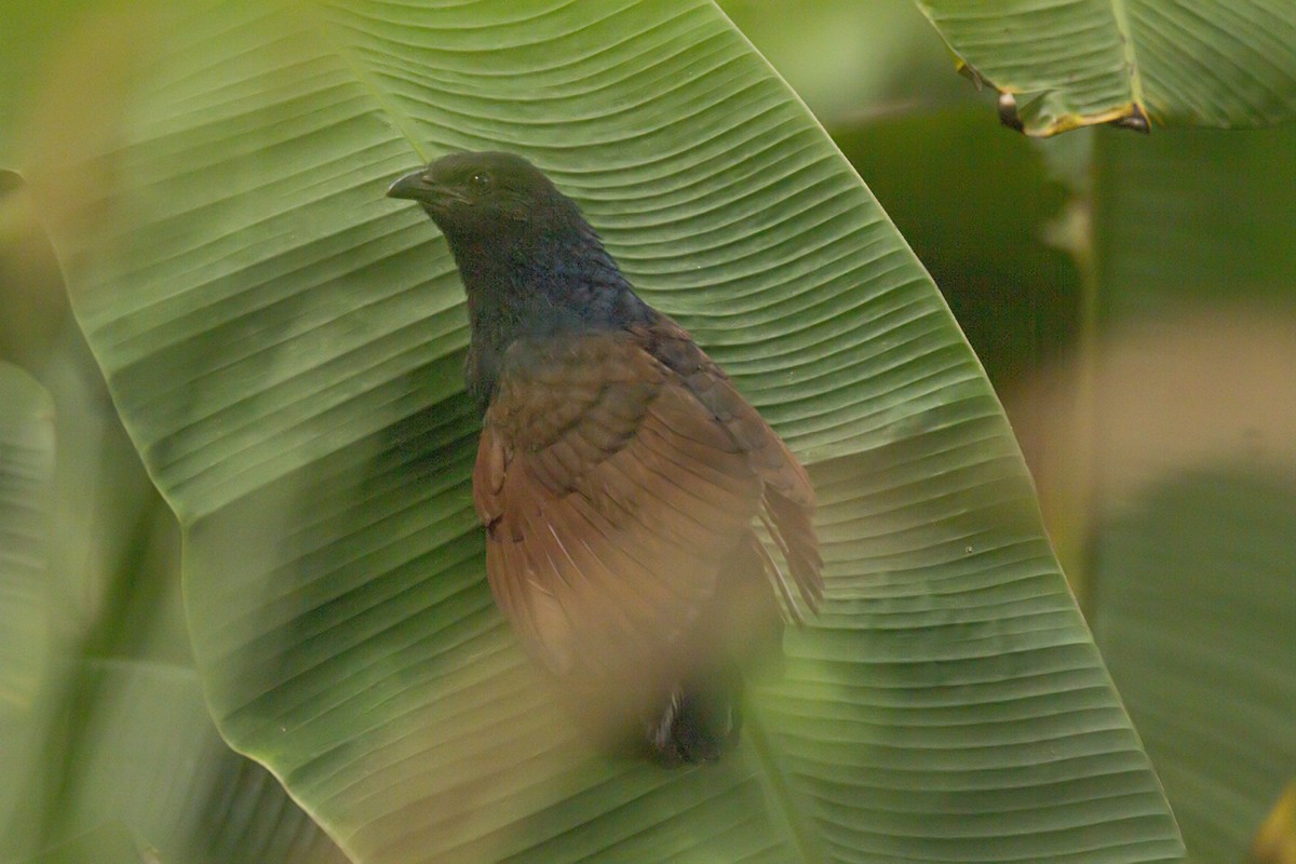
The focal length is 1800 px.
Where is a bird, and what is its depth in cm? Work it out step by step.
Pixel: (615, 473)
Edge pixels: (480, 151), (728, 742)
Size in pixels = √((728 - 480)² + (742 - 151)²) = 641 px
Physical size ≈ 23.0 cm
Distance from the camera = focal length × physical size / size in pixels = 1800 × 23.0 / 641 = 64.6 cm
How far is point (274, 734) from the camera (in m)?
0.634
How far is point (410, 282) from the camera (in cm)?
70.2
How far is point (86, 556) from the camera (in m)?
0.697
